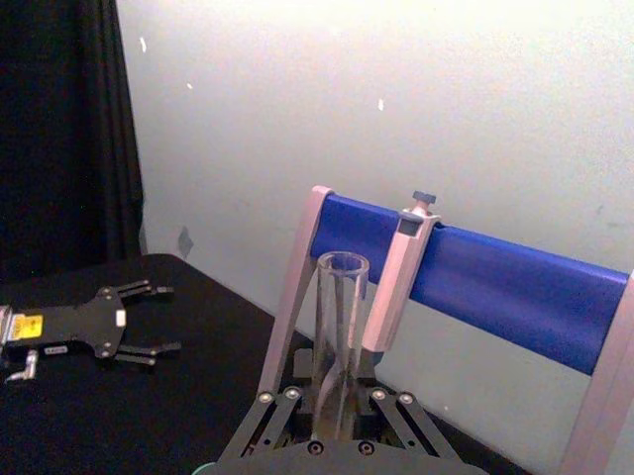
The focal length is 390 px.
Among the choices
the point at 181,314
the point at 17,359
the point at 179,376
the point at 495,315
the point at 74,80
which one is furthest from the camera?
the point at 74,80

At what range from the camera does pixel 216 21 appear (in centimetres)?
63.6

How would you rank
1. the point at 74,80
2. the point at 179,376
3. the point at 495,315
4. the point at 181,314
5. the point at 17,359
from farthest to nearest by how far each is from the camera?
the point at 74,80 → the point at 181,314 → the point at 179,376 → the point at 17,359 → the point at 495,315

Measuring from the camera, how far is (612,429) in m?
0.233

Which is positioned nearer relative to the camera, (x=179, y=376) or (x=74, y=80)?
(x=179, y=376)

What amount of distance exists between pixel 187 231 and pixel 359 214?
57.1cm

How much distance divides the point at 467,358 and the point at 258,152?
0.428 metres

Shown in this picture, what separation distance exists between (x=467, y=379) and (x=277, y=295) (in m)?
0.334

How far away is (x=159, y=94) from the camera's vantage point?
31.87 inches

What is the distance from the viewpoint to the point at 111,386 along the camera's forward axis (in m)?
0.494

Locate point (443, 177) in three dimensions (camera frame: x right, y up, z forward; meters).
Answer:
(0.140, 0.066, 0.424)

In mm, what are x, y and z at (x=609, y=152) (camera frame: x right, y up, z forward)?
(244, 70, 319)

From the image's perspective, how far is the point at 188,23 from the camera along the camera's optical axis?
68.9cm

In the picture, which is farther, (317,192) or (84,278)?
(84,278)

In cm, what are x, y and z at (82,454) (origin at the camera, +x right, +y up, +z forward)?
(-23.8, -22.4, 39.7)

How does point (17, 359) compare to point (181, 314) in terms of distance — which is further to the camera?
point (181, 314)

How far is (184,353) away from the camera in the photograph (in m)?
0.568

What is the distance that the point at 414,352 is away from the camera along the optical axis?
1.619ft

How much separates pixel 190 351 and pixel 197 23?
550 millimetres

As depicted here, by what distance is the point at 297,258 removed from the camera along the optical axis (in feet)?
1.365

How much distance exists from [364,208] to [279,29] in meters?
0.328

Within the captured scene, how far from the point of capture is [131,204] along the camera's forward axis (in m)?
0.958

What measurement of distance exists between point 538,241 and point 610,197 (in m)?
0.069
